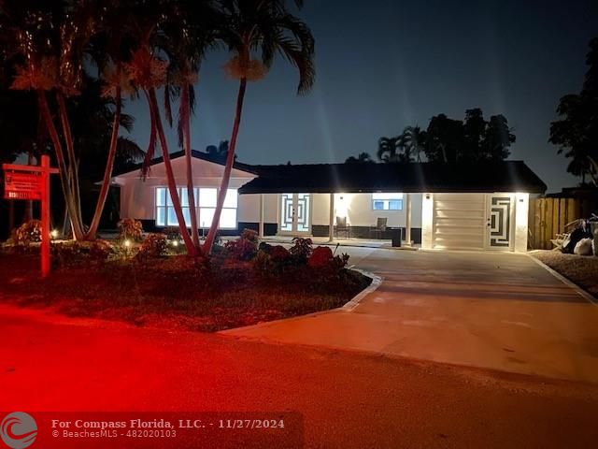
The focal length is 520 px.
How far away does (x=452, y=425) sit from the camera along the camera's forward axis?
403 cm

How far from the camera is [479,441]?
3.77m

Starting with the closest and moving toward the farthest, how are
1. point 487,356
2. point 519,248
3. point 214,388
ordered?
point 214,388
point 487,356
point 519,248

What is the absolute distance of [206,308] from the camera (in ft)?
26.5

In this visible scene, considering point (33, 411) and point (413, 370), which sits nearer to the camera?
point (33, 411)

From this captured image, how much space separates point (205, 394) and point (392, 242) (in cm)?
1560

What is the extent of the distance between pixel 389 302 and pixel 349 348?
2849 mm

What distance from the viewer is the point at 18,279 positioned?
10641 mm

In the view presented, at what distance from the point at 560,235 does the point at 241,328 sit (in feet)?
49.8

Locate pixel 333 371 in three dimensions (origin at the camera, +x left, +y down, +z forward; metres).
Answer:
(-0.35, 1.51, 5.30)

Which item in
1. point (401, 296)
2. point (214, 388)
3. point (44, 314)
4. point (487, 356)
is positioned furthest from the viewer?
point (401, 296)

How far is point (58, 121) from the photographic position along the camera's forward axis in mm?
18188

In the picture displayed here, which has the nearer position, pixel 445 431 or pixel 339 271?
pixel 445 431

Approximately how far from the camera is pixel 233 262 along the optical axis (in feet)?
40.0

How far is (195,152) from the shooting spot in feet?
72.5

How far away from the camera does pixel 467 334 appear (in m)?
6.75

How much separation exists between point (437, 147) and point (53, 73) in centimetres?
3315

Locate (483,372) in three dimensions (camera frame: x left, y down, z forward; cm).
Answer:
(-190, 152, 530)

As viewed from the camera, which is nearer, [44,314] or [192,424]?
[192,424]

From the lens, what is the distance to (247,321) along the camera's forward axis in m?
7.39

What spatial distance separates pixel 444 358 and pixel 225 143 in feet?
165

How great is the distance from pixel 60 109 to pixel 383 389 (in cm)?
1412

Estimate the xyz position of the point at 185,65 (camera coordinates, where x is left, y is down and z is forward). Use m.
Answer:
(2.47, -3.45, 11.23)
